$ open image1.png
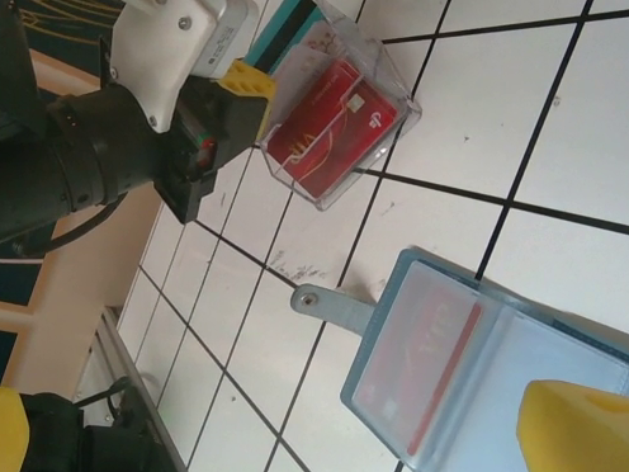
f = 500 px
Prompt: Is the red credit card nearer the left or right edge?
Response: Right

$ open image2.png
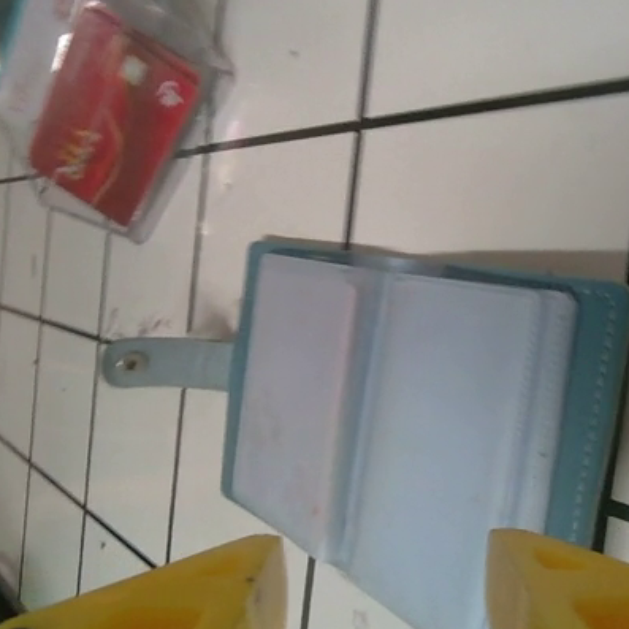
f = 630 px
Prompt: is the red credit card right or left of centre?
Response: Left

